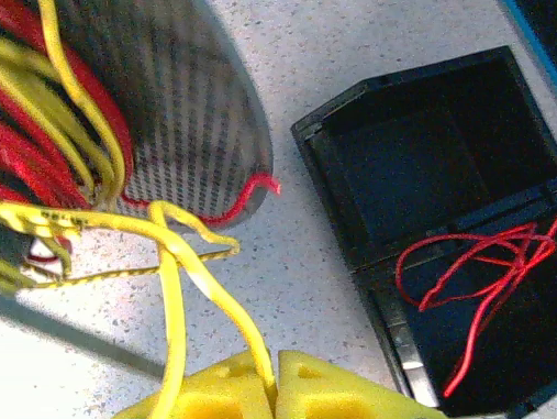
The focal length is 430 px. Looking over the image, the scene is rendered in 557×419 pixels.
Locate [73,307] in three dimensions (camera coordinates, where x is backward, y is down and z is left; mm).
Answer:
(-289, 67, 140)

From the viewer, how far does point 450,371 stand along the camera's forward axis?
343 millimetres

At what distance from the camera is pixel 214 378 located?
0.076 meters

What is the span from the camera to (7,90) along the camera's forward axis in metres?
0.097

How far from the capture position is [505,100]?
350mm

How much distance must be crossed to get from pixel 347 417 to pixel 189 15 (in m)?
0.079

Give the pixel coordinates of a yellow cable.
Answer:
(232, 313)

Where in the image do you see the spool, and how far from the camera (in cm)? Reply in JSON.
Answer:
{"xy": [192, 99], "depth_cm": 10.4}

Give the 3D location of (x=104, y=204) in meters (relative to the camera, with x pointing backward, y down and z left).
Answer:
(-0.140, -0.002, 0.057)

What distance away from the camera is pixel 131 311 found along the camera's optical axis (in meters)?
0.298

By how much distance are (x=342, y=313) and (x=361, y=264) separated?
51 millimetres

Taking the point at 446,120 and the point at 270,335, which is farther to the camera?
the point at 446,120

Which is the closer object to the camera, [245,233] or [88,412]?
[88,412]

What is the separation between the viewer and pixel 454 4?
1.471 ft

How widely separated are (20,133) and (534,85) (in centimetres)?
49.0

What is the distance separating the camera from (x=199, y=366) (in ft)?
0.987

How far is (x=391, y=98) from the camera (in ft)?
1.090

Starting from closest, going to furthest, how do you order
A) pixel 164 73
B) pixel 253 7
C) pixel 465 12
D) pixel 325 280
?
pixel 164 73, pixel 325 280, pixel 253 7, pixel 465 12

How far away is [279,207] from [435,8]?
0.904 feet
